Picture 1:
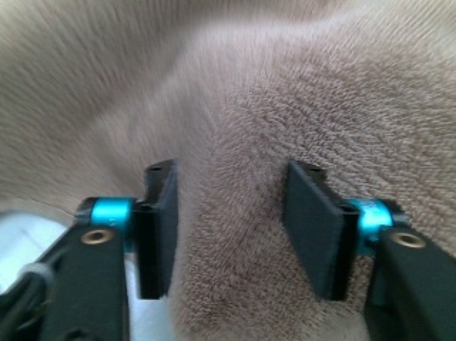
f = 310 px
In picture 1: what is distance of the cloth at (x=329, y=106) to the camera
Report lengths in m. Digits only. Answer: 0.120
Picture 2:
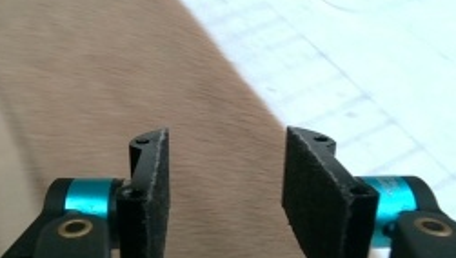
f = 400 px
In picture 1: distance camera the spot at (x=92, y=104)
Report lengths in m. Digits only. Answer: 0.146
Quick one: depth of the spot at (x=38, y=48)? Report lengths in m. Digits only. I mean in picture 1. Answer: 0.121
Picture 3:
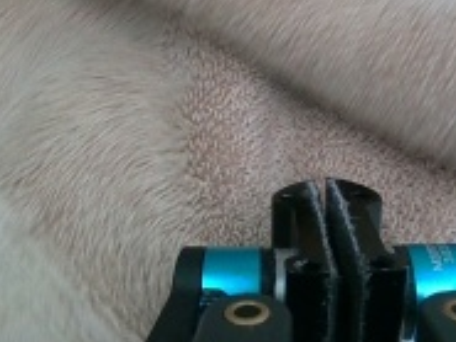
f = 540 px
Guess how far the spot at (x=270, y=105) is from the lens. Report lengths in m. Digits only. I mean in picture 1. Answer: 0.121
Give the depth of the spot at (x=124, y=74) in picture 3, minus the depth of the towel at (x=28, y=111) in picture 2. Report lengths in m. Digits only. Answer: -0.051
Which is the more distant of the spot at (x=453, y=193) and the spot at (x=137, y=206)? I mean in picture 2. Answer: spot at (x=453, y=193)
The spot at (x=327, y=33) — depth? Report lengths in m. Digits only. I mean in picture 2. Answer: 0.254
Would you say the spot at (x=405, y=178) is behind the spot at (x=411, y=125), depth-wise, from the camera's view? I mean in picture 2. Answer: no
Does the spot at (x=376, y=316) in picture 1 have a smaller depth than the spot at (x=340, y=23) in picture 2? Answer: yes
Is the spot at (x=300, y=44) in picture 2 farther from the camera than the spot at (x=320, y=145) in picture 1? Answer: yes
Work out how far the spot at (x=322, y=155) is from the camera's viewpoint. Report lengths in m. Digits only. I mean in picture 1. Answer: 0.119
